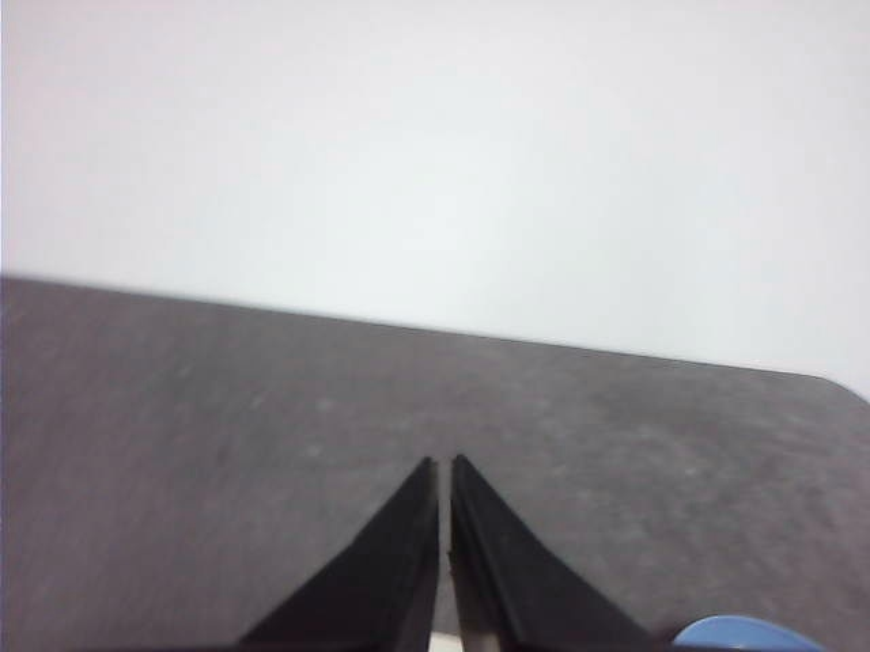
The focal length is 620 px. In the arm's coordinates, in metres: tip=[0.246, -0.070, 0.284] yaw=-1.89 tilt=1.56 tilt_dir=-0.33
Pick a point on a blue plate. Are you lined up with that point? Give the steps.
Blue plate: at (738, 632)
Going straight down, the gripper lands: below the image
Offset right in the image ≈ 0.281 m
Offset up in the image ≈ 0.235 m
Image right, in the arm's axes = (cos(yaw), sin(yaw)) = (cos(-1.89), sin(-1.89)) = (-0.314, -0.949)
Image up, in the arm's axes = (-sin(yaw), cos(yaw)) = (0.949, -0.314)
Move = offset right × image right + offset up × image up = 0.281 × (-0.314, -0.949) + 0.235 × (0.949, -0.314) = (0.135, -0.340) m
Goal = tip + move = (0.246, -0.070) + (0.135, -0.340) = (0.381, -0.410) m
Distance to move = √(0.135² + (-0.340)²) = 0.366 m
Lined up (within 0.02 m)? 0.366 ≥ 0.02, so no
